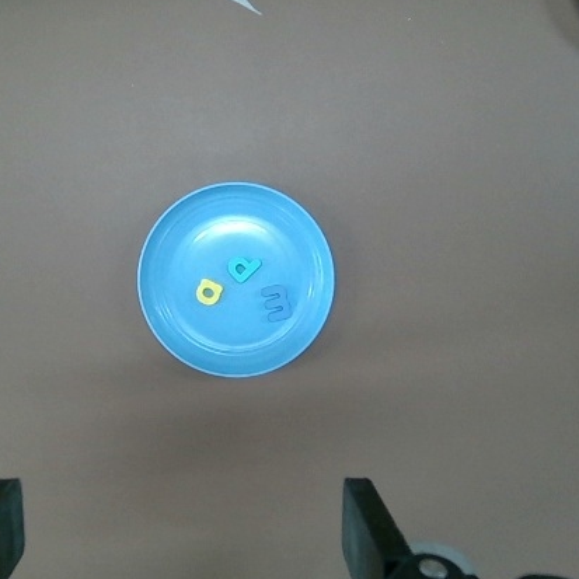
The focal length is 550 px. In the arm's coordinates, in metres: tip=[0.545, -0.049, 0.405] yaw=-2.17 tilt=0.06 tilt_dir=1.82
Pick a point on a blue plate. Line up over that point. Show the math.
Blue plate: at (236, 349)
Where the gripper would land: (224, 294)
Offset right in the picture ≈ 0.012 m
Offset up in the picture ≈ -0.058 m
Picture right, in the arm's axes = (cos(yaw), sin(yaw)) = (cos(-2.17), sin(-2.17)) = (-0.564, -0.826)
Picture up, in the arm's axes = (-sin(yaw), cos(yaw)) = (0.826, -0.564)
Move = offset right · picture right + offset up · picture up = 0.012 · (-0.564, -0.826) + (-0.058) · (0.826, -0.564) = (-0.055, 0.023) m
Goal = tip + move = (0.545, -0.049) + (-0.055, 0.023) = (0.490, -0.026) m
Length of the move = √((-0.055)² + 0.023²) = 0.060 m
Lined up before the move (within 0.02 m)? 0.060 ≥ 0.02, so no
